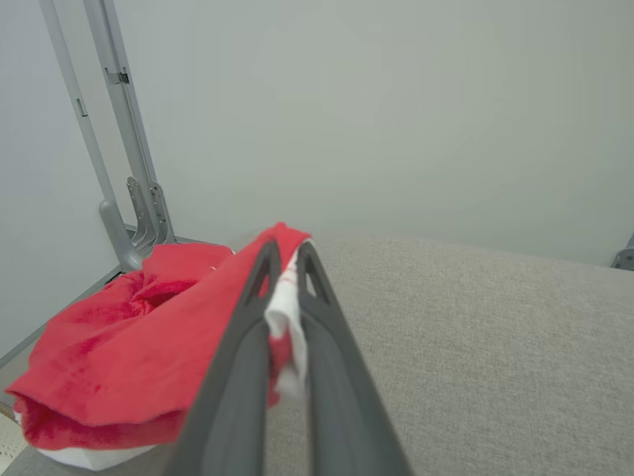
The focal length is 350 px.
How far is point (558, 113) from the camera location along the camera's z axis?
1.789 feet

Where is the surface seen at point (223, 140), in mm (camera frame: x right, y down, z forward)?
(-199, -209, 730)

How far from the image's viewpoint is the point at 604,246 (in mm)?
626

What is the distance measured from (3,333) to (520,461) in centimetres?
77.3

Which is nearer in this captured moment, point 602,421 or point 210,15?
point 602,421

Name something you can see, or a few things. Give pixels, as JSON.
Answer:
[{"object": "garment", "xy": [118, 351]}]

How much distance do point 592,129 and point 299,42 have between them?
0.468 m

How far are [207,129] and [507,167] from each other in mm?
568

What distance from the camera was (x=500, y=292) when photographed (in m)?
0.319

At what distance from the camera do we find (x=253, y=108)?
0.674 m

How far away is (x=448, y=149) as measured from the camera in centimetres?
61.6

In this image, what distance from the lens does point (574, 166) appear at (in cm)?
57.6

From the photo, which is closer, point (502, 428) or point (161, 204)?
point (502, 428)

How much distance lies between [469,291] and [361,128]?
0.403 metres

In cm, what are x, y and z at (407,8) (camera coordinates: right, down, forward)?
(13.4, -34.0, 52.6)

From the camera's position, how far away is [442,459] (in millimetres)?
202

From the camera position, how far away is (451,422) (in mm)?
219

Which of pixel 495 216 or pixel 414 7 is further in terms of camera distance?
pixel 495 216
